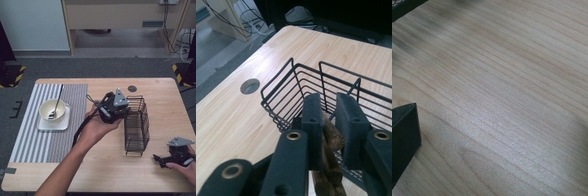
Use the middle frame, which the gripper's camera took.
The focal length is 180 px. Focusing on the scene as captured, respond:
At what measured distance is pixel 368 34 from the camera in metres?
1.246

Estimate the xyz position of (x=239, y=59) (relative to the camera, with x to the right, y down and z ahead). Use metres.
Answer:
(-0.459, -0.332, 1.560)

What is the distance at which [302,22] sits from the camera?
156.6 centimetres

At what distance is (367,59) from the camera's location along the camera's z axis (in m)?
0.402

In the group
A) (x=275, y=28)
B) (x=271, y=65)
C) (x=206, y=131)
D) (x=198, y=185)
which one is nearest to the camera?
(x=198, y=185)

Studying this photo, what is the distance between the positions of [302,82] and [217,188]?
1.195ft

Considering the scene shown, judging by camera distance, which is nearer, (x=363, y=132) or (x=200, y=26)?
(x=363, y=132)

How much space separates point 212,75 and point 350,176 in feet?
4.933

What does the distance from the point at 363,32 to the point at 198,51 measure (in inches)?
59.81

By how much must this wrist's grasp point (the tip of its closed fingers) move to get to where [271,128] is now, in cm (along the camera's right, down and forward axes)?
(-6.3, 5.3, 24.1)

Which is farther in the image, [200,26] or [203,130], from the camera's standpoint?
[200,26]

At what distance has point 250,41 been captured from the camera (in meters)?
1.693

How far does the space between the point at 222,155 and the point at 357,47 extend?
39.0cm

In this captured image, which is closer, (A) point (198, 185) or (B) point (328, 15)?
(A) point (198, 185)

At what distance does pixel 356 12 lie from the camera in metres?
1.185

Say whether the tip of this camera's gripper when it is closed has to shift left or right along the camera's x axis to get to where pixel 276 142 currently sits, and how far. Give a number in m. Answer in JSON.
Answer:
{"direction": "left", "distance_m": 0.052}

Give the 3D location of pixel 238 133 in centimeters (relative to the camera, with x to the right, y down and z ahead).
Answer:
(-10.9, 7.1, 36.5)

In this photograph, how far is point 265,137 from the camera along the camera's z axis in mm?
345

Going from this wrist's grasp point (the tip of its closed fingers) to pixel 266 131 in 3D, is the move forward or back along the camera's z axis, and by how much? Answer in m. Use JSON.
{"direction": "forward", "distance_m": 0.240}

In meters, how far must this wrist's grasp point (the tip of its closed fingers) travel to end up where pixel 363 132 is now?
0.041

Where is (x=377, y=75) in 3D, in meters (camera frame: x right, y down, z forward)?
(0.179, -0.049, 0.367)

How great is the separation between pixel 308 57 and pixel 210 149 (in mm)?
303

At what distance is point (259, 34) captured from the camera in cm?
172.7

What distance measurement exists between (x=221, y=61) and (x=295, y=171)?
170.3 cm

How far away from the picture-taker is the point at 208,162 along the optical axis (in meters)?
0.342

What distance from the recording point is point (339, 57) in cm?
42.8

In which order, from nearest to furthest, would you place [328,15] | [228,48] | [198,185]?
[198,185] → [328,15] → [228,48]
